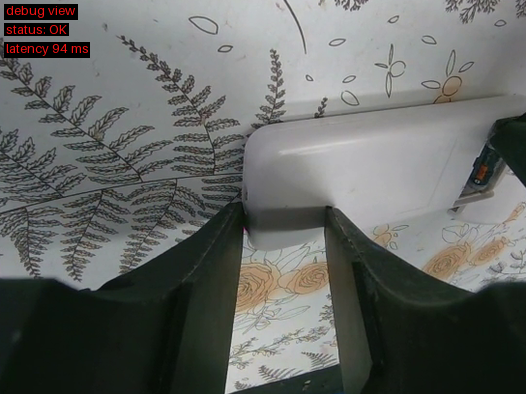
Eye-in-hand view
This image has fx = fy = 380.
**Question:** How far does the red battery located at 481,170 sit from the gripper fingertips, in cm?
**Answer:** 9.7 centimetres.

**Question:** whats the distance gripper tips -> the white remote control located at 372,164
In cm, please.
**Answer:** 3.9 centimetres.

